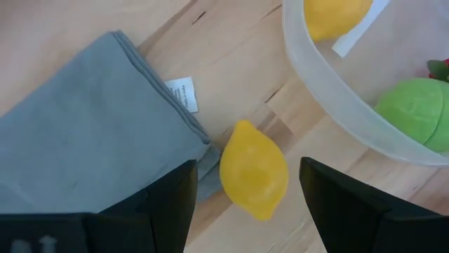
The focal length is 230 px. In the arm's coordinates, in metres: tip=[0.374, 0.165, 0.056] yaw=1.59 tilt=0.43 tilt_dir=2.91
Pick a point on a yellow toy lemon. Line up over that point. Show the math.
Yellow toy lemon: at (253, 164)
Spot straight below the gripper: (239, 164)
Offset right in the image ≈ 0.008 m
Offset up in the image ≈ 0.001 m
Image right, in the arm's axes = (cos(yaw), sin(yaw)) = (cos(1.59), sin(1.59)) = (-0.019, 1.000)
Image up, in the arm's axes = (-sin(yaw), cos(yaw)) = (-1.000, -0.019)
Move = offset right · image right + offset up · image up = 0.008 · (-0.019, 1.000) + 0.001 · (-1.000, -0.019) = (-0.001, 0.008) m
Goal = tip + move = (0.374, 0.165) + (-0.001, 0.008) = (0.373, 0.173) m
Length of the move = √((-0.001)² + 0.008²) = 0.008 m
Lined up before moving (within 0.02 m)? 0.008 < 0.02, so yes
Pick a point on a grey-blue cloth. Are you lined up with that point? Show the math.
Grey-blue cloth: at (100, 132)
Spot straight below the gripper: (239, 164)
Offset right in the image ≈ -0.090 m
Offset up in the image ≈ 0.021 m
Image right, in the arm's axes = (cos(yaw), sin(yaw)) = (cos(1.59), sin(1.59)) = (-0.019, 1.000)
Image up, in the arm's axes = (-sin(yaw), cos(yaw)) = (-1.000, -0.019)
Move = offset right · image right + offset up · image up = -0.090 · (-0.019, 1.000) + 0.021 · (-1.000, -0.019) = (-0.019, -0.090) m
Goal = tip + move = (0.374, 0.165) + (-0.019, -0.090) = (0.355, 0.075) m
Length of the move = √((-0.019)² + (-0.090)²) = 0.092 m
Lined up (within 0.02 m)? 0.092 ≥ 0.02, so no
